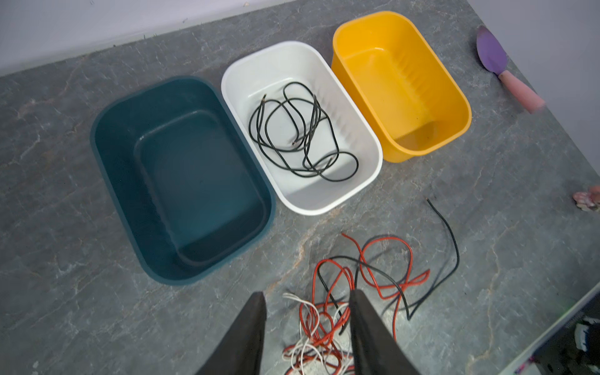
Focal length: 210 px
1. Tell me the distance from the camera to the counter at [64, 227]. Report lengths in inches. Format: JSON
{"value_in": 11.4}
